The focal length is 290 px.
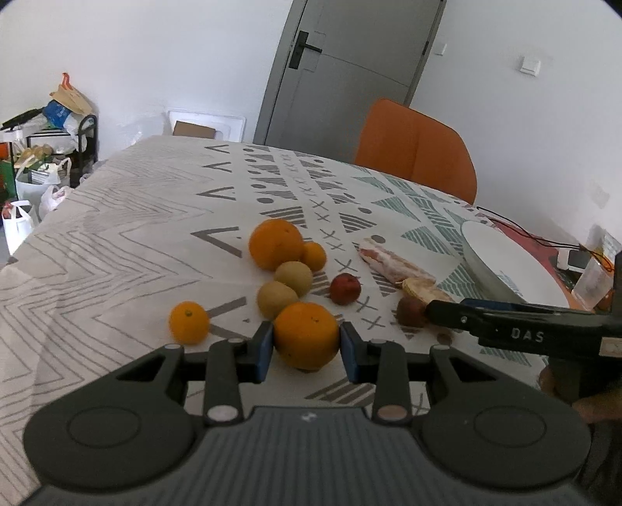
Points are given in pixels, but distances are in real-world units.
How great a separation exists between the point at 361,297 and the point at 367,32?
5.675ft

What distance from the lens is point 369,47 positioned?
4.378 ft

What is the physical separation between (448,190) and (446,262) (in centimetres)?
64.5

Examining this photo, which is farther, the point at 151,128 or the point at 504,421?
the point at 151,128

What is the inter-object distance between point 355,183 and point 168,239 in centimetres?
31.6

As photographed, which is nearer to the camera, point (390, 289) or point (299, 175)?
point (390, 289)

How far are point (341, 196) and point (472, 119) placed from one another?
1.218 meters

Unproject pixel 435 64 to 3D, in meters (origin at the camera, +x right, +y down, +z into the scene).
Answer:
(0.763, -1.187, 1.335)

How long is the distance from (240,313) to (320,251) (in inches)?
3.51

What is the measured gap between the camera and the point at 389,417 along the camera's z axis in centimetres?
5.8

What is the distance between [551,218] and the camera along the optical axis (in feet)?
2.466

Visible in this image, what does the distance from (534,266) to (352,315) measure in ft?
1.192

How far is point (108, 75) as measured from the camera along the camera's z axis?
1096 mm

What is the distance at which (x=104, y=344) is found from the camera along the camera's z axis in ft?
0.430

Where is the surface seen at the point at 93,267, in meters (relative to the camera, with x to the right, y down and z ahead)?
(-0.159, 0.005, 0.169)

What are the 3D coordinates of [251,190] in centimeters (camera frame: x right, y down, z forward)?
(-6.7, -8.1, 32.5)

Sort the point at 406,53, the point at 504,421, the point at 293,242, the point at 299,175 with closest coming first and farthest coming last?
the point at 504,421
the point at 293,242
the point at 299,175
the point at 406,53

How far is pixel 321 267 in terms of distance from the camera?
0.796ft

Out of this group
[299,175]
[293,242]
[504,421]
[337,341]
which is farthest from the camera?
[299,175]

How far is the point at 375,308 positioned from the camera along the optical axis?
0.232 metres

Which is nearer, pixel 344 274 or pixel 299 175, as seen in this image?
pixel 344 274

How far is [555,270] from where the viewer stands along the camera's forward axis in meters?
0.526

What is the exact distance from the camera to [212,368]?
0.262ft
